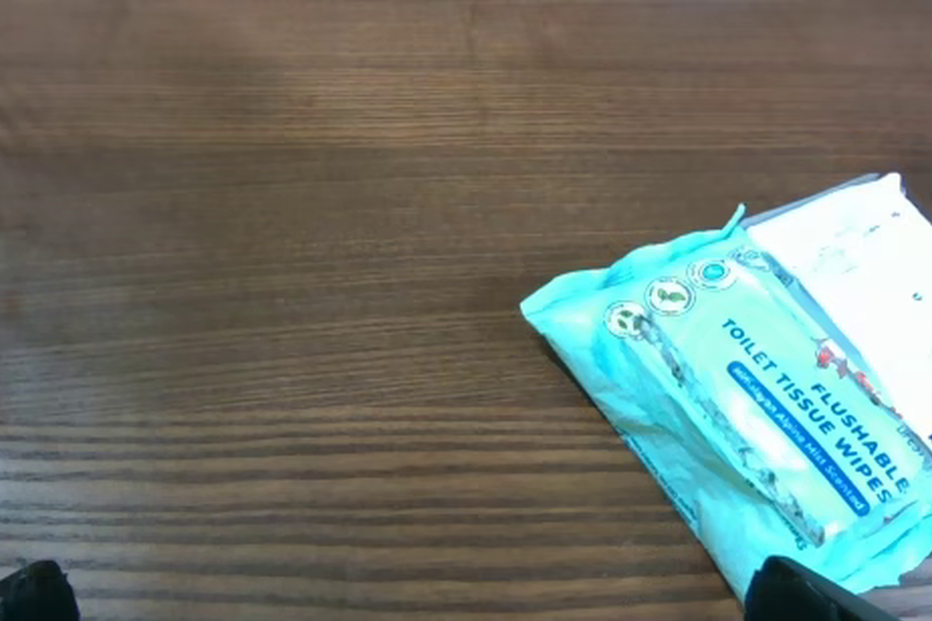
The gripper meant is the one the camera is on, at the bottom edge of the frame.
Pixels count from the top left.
L/R of the wipes pack near (747, 400) w.r.t. gripper: right
end effector approach offset of the wipes pack near (747, 400): 9.0 centimeters
